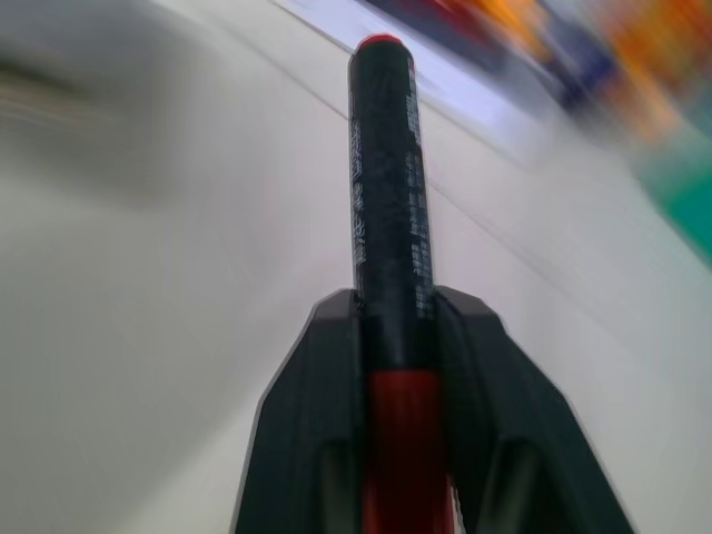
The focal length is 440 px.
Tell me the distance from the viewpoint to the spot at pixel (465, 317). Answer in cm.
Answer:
7.6
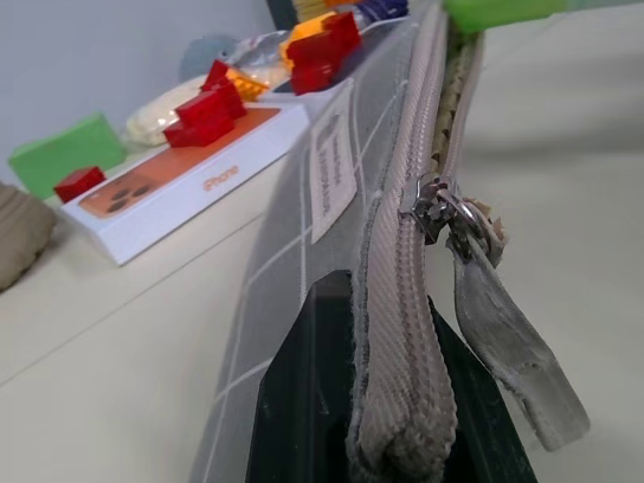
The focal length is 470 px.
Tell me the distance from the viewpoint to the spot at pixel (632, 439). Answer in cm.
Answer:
11.1
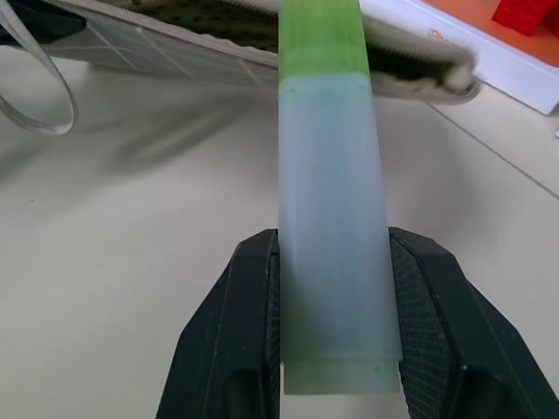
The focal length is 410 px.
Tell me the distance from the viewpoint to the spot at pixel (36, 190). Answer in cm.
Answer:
19.4
